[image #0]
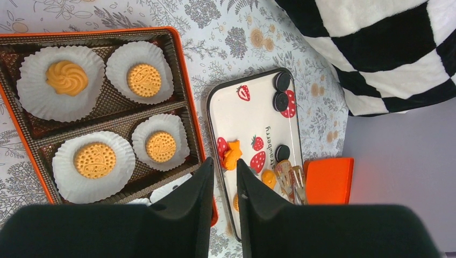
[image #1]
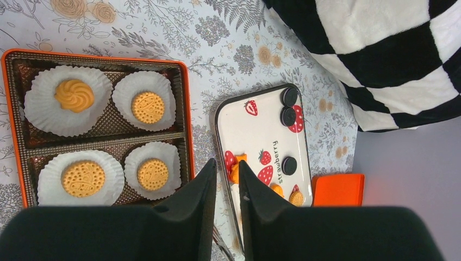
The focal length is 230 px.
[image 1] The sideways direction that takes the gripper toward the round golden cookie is left.
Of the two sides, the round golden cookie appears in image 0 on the left.
